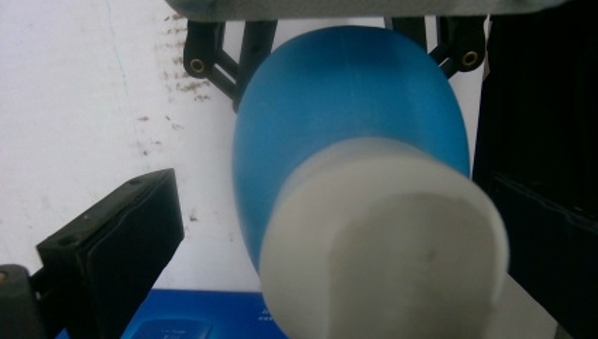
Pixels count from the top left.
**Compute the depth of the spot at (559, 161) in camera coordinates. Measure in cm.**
36cm.

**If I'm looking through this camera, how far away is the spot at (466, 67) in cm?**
11cm.

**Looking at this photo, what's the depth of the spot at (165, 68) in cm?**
26cm.

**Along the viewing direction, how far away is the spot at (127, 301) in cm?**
7cm.

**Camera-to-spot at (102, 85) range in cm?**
27cm.

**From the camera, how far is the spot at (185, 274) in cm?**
32cm.

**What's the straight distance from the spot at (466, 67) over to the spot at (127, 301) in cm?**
13cm.

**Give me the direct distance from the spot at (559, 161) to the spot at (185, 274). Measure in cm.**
45cm.

